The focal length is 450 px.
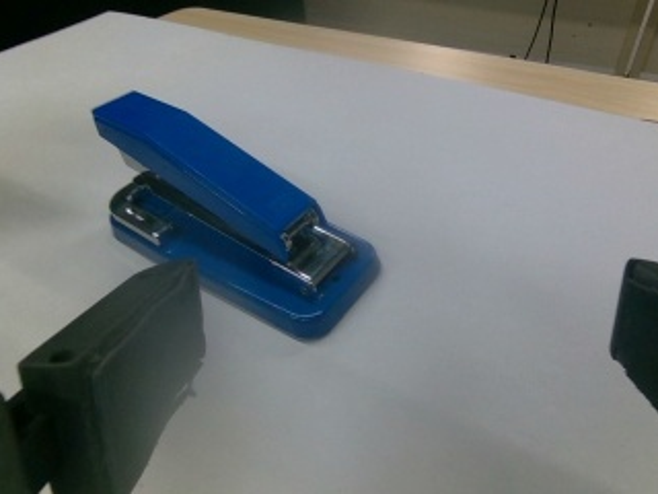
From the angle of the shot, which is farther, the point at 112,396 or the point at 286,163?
the point at 286,163

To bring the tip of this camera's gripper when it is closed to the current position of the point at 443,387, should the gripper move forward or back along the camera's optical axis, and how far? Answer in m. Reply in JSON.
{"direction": "forward", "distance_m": 0.036}

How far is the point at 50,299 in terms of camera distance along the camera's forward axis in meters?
0.20

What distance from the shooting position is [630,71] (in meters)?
1.14

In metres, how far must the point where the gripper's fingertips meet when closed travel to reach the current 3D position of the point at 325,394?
0.06

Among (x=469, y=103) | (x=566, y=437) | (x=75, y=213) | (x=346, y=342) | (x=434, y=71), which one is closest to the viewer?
(x=566, y=437)

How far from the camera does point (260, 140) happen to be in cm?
27.6

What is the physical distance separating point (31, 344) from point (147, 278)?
0.13 meters

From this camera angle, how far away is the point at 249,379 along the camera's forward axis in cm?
16.0

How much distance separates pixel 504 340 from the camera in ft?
0.51

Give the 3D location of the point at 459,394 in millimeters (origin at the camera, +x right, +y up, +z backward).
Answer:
(43, -49, -144)

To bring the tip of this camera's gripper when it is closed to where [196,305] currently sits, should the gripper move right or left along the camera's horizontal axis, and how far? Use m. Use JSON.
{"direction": "left", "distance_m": 0.044}

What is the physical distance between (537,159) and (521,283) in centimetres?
8.9

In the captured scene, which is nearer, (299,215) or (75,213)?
(299,215)

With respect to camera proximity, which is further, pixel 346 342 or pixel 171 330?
pixel 346 342

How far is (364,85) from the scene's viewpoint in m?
0.31

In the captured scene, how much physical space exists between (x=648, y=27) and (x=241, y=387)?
4.482ft

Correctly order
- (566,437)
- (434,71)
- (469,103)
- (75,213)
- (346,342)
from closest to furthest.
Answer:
1. (566,437)
2. (346,342)
3. (75,213)
4. (469,103)
5. (434,71)

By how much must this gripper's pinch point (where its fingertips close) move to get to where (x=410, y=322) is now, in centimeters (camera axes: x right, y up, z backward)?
(1.3, -2.2, -5.6)

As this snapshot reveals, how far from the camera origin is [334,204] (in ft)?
0.73

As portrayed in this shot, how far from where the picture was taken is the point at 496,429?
13.4cm

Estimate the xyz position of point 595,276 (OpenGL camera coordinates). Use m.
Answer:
(0.106, -0.012, -0.170)

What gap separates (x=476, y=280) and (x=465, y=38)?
1.32m

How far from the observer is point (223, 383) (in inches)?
6.32

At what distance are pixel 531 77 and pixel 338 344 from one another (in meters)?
0.29

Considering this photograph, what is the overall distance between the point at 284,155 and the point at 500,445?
0.19 metres

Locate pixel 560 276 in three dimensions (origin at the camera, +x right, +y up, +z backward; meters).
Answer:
(0.093, -0.012, -0.172)
